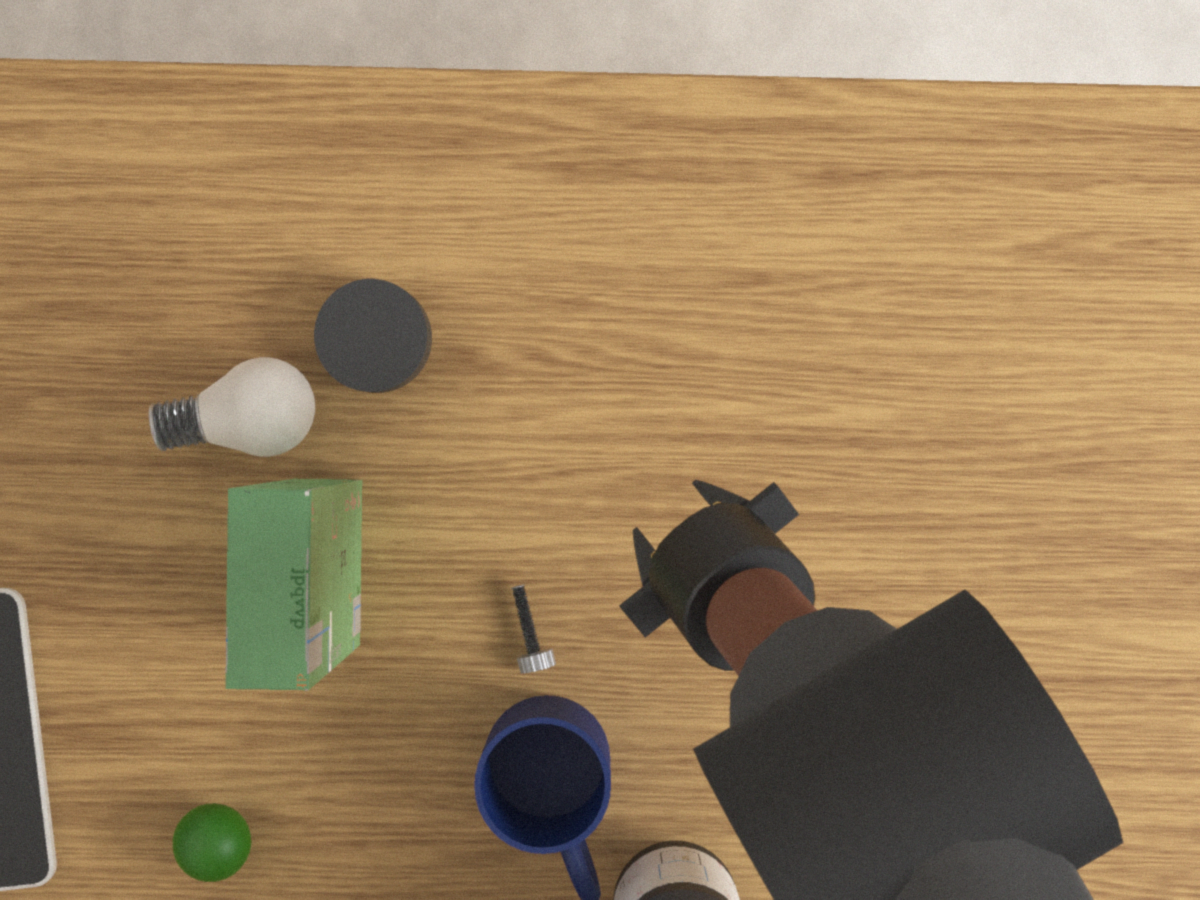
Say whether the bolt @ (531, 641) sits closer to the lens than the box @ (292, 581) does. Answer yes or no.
No
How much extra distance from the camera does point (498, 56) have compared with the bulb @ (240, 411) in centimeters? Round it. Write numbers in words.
Seventy-two centimetres
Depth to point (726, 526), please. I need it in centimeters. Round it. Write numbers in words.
Seventy-seven centimetres
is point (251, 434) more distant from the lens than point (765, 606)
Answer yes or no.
Yes
